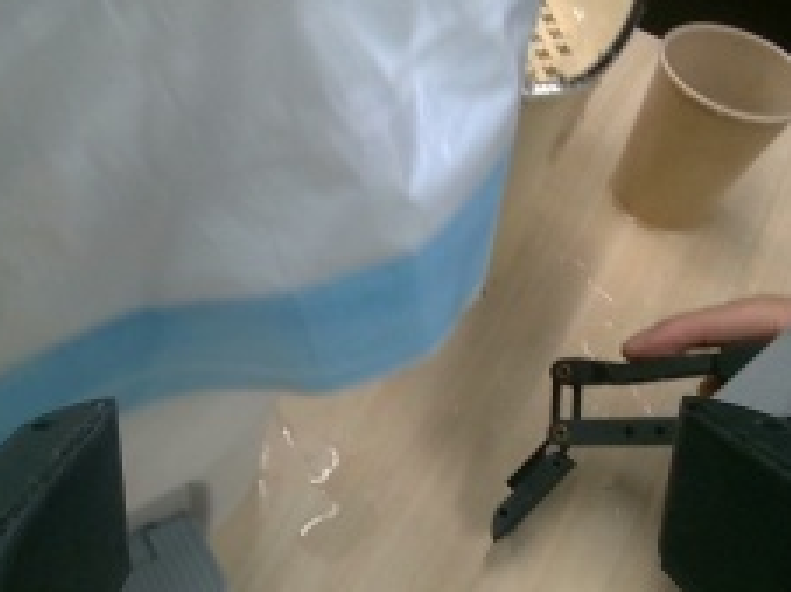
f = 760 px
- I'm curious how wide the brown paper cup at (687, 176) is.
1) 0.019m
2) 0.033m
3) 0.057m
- 3
